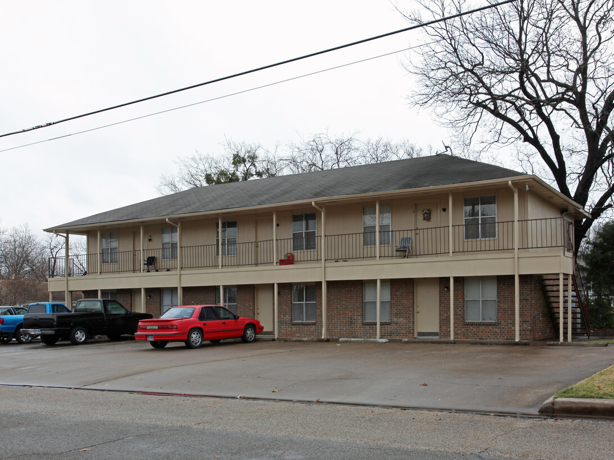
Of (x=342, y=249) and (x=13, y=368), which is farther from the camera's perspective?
(x=342, y=249)

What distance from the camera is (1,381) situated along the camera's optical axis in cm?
1347

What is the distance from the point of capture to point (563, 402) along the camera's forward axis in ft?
27.0

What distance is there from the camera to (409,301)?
67.2ft

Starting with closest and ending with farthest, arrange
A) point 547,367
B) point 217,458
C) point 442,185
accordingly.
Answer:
point 217,458
point 547,367
point 442,185

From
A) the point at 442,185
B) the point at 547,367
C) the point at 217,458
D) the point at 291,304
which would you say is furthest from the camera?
the point at 291,304

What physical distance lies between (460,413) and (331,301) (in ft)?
43.8

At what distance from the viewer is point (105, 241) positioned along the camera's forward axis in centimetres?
2929

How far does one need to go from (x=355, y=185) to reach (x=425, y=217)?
302 centimetres

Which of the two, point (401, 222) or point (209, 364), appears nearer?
point (209, 364)

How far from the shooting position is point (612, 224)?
1032 inches

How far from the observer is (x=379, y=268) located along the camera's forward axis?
66.2ft

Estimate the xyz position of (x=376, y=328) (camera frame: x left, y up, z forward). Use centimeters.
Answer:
(-236, -333, 2076)

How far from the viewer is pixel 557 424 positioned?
302 inches

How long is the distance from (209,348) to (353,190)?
23.9 ft

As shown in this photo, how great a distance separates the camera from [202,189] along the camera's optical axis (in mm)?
30994

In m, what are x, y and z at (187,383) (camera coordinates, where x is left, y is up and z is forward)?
(2.37, -3.03, 12.08)

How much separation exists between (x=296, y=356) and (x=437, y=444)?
9833mm

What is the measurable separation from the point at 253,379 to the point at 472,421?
5376 mm

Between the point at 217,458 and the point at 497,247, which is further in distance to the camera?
the point at 497,247

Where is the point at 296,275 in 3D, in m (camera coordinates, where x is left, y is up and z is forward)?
(0.36, -1.66, 22.07)

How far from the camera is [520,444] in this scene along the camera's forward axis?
21.7 ft

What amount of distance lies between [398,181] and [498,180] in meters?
4.03
